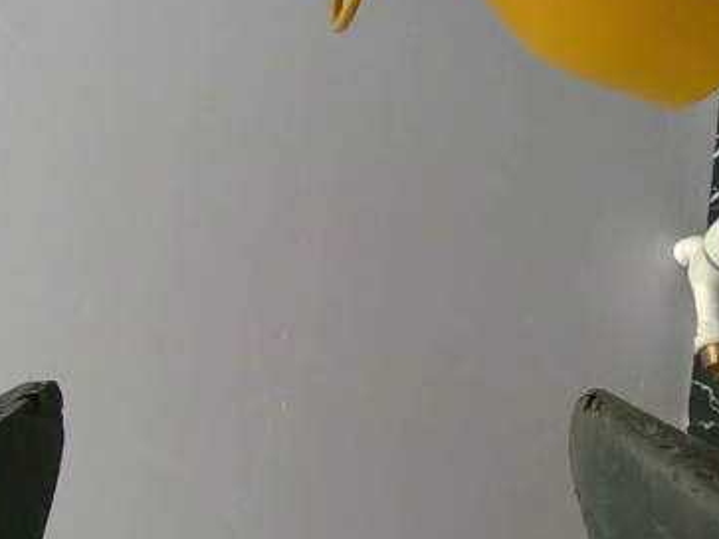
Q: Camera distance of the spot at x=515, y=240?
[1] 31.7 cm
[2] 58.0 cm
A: 2
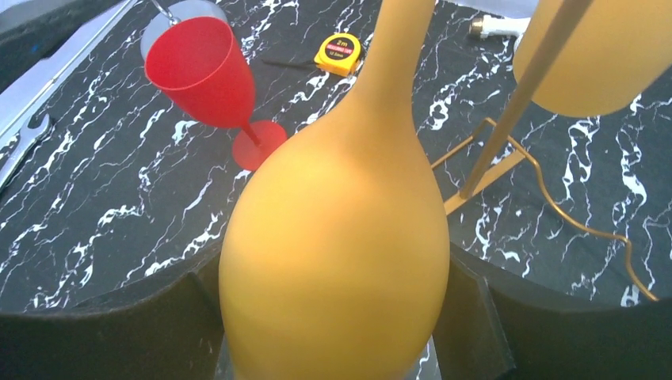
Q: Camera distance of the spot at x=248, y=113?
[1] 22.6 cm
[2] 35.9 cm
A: 2
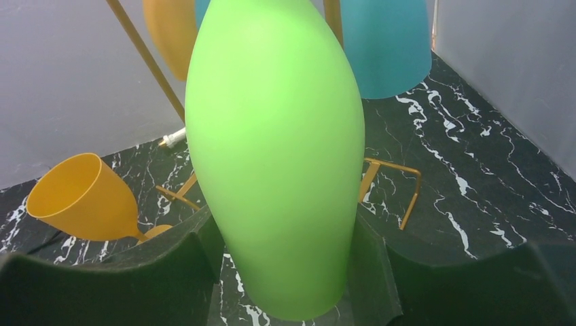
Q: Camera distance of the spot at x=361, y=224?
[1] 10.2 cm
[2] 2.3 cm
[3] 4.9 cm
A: 1
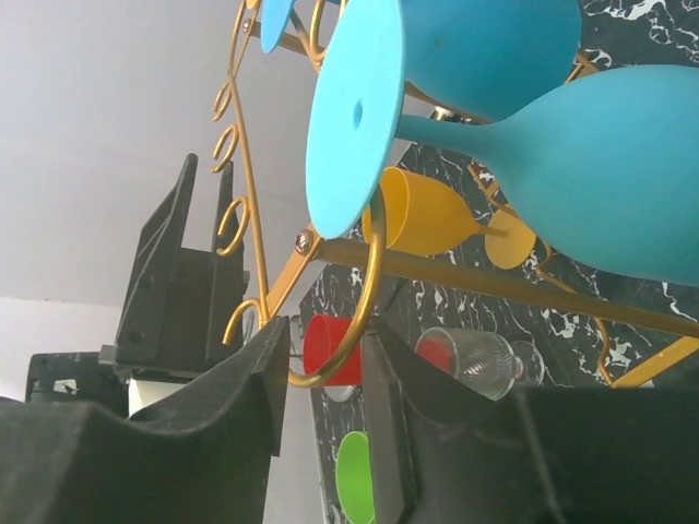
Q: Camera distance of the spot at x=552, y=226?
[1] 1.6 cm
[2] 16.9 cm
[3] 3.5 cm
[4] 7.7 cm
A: 2
